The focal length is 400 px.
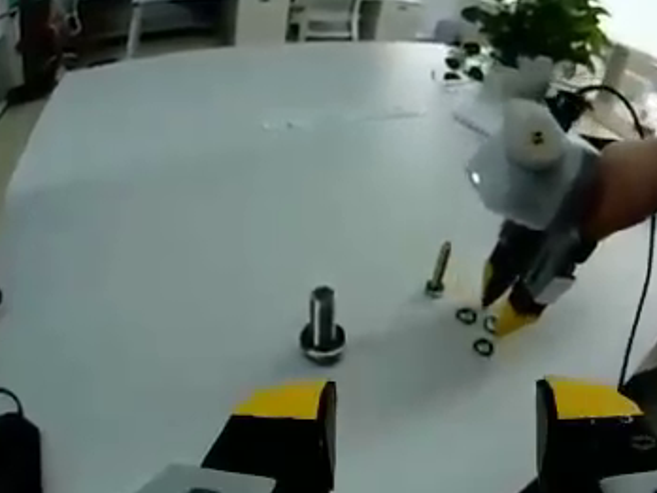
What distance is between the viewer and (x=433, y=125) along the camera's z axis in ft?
2.275

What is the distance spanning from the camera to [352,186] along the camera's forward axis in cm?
51.4

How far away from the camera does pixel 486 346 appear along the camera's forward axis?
0.325 metres

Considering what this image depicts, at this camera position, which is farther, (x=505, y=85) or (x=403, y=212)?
(x=505, y=85)

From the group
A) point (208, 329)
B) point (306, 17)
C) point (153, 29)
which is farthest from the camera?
point (153, 29)

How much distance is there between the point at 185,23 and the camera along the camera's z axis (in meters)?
4.250

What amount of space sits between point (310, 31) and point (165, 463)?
3.232 m

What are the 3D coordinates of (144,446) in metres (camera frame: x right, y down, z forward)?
(-0.143, 0.145, 0.245)

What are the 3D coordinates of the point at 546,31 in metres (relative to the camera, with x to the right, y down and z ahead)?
(0.523, -0.543, 0.785)

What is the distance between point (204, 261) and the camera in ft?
1.289

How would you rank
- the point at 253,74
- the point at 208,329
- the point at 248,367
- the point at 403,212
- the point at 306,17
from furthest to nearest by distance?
the point at 306,17 > the point at 253,74 > the point at 403,212 > the point at 208,329 > the point at 248,367

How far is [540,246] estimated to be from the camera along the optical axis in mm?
267

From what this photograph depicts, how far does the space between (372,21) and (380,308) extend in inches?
127.23

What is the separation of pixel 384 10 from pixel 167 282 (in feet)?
10.551

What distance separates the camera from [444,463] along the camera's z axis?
0.810 ft

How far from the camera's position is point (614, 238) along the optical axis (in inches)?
17.96

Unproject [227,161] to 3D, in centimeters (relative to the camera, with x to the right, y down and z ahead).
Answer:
(-14.5, -11.4, 54.2)

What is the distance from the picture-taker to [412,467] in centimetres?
24.6

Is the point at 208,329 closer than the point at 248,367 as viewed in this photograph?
No

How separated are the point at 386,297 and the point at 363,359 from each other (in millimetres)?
74

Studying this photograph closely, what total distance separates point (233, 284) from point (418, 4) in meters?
3.387

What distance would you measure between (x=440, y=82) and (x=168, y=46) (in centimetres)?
391.1

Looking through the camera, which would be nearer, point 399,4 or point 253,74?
point 253,74
